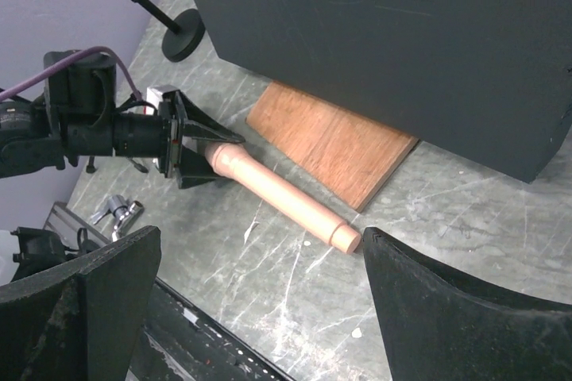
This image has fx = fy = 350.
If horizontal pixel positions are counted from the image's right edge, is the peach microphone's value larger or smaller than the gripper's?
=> Larger.
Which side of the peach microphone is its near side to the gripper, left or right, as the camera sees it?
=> Right.
